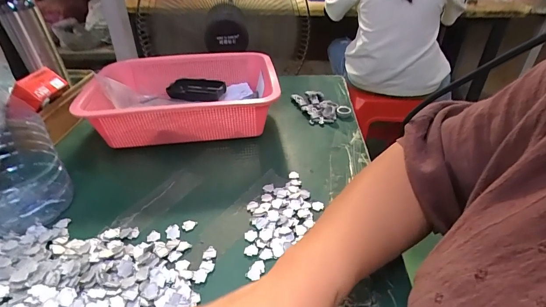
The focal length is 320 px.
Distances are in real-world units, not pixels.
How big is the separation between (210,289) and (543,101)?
0.298 metres

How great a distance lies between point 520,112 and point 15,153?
1.683 ft

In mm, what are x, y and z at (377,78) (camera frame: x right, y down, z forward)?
(383, -273, 1183)

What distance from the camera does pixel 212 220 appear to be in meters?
0.384

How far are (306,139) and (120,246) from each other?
31.5 cm

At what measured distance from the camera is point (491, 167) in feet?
0.742

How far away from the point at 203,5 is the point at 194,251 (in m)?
1.148

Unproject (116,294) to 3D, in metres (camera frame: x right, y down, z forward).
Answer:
(-0.141, 0.127, 0.292)

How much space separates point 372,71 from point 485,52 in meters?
0.783

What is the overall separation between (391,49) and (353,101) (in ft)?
0.742

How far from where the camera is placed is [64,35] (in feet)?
5.086

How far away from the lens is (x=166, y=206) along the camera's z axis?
0.402 metres

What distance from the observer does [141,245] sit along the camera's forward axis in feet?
1.137

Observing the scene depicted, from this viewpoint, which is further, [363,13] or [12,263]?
[363,13]

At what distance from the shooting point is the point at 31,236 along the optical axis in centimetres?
35.7

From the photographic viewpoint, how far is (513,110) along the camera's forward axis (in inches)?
9.11

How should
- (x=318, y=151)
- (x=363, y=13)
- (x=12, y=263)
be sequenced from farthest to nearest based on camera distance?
(x=363, y=13) → (x=318, y=151) → (x=12, y=263)

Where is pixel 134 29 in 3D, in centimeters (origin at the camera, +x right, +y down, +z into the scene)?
(-29.3, -26.3, 68.6)

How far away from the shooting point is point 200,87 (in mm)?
608

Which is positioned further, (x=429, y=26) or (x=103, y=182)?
(x=429, y=26)

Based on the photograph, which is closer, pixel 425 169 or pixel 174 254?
pixel 425 169

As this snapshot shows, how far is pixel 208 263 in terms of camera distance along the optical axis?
1.086 ft

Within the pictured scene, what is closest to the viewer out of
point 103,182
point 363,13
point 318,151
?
point 103,182
